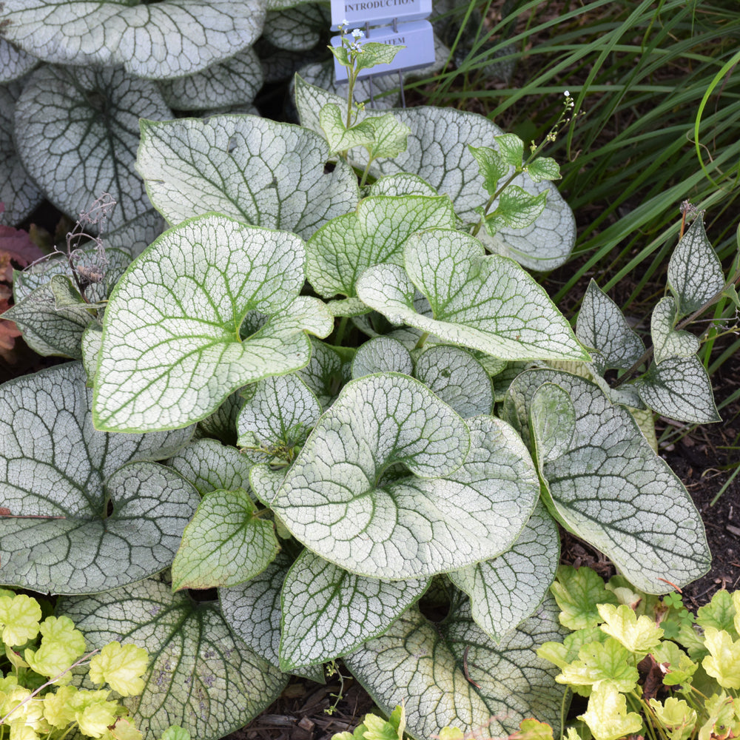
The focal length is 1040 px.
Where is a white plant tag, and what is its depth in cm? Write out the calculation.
Location: (399, 37)
Edge pixels: (334, 66), (434, 38)
Apparent size = sqrt((434 - 334)^2 + (66 - 38)^2) = 104 px
Actual size: about 8.5 cm
Distance from the camera = focal length * actual size / apparent size = 1040 * 8.5 / 104 = 85.0 cm
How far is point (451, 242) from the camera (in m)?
0.675
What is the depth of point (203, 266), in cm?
65.0
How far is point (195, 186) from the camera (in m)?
0.743
